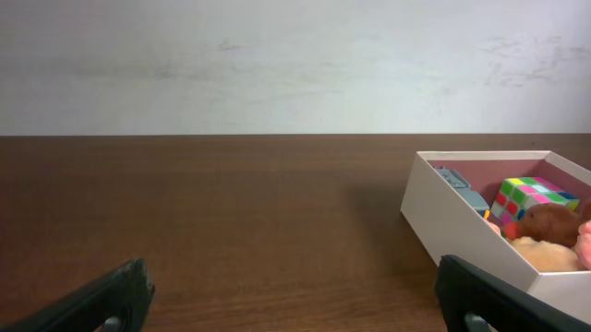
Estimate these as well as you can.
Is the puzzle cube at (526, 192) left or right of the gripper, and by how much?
Right 28.6 centimetres
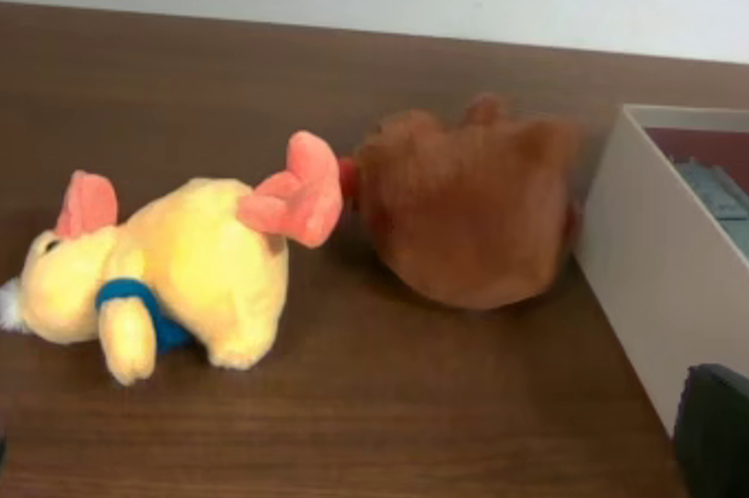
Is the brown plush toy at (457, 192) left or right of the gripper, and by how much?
Right 5.1 centimetres
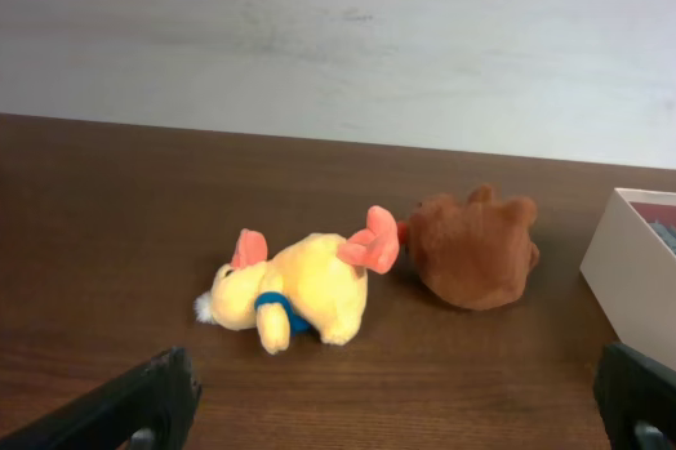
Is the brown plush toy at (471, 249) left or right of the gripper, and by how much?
Right 5.5 centimetres
